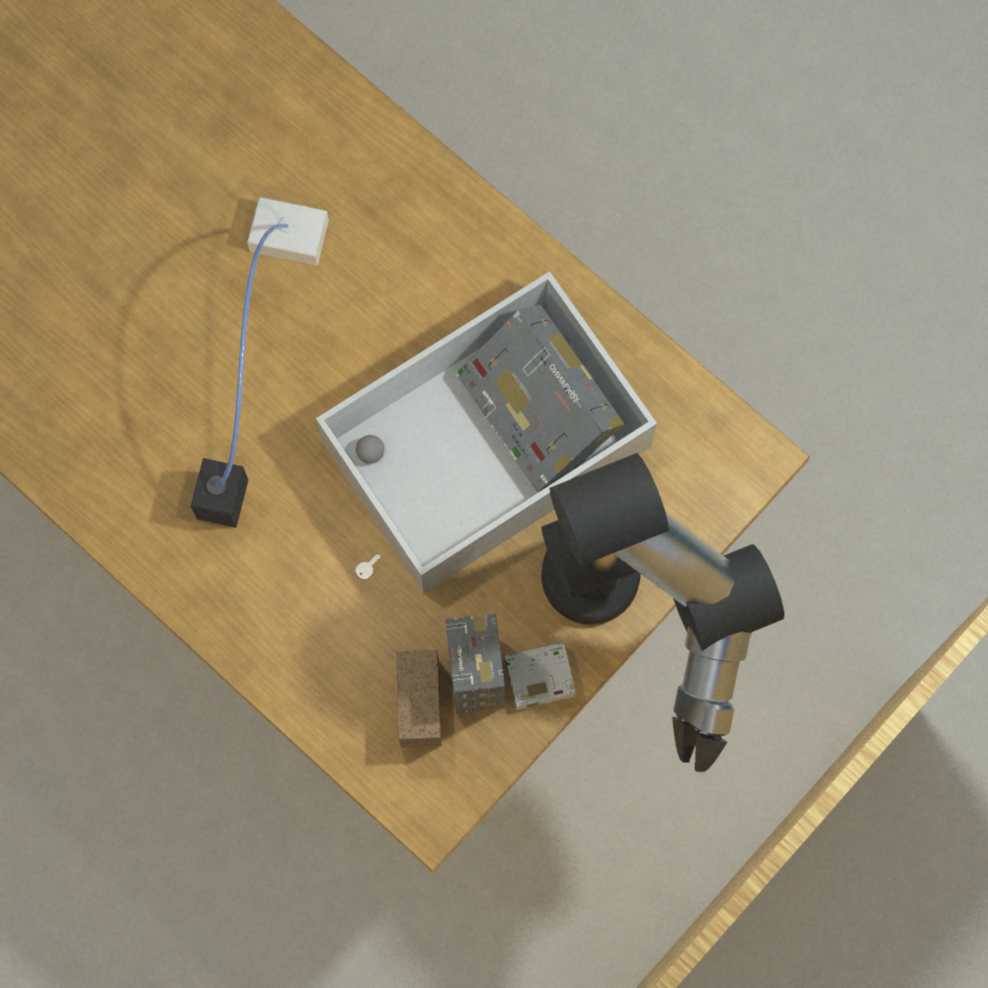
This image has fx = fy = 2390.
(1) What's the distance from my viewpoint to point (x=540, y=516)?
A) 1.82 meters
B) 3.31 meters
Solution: B
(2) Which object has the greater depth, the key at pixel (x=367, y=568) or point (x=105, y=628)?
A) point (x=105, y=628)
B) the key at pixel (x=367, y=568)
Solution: A
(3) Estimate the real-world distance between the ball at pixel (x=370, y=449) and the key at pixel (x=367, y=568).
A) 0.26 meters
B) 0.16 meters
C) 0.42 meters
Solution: B
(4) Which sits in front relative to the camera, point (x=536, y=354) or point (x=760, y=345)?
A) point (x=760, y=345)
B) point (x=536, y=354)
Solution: B
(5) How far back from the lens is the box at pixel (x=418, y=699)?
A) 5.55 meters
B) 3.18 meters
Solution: B
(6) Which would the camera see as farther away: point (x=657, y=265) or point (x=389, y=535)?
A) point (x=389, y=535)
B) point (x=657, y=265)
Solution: B
